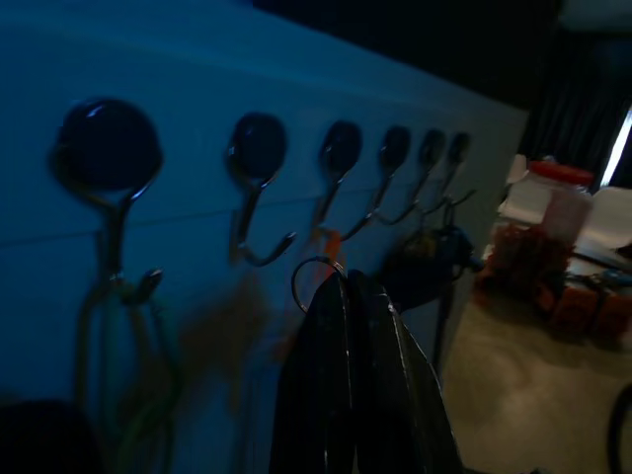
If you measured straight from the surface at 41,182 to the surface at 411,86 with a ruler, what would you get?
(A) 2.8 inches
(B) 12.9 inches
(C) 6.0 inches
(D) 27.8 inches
(C)

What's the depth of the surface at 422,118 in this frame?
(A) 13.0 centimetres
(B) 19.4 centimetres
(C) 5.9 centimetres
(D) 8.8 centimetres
(B)

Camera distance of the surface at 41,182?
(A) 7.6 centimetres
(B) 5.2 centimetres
(A)

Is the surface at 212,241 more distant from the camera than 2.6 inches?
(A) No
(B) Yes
(B)

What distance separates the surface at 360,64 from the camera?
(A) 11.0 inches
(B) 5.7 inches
(B)

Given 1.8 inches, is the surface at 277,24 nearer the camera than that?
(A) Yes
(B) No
(B)

